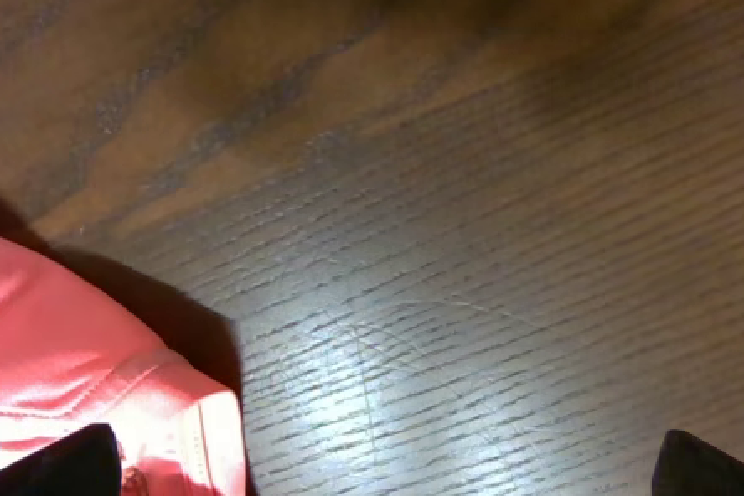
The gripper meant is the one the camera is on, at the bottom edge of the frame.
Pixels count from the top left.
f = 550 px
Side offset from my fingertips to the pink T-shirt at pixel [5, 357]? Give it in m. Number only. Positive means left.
0.098
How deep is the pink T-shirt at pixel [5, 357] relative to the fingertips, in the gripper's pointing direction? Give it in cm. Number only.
4.4
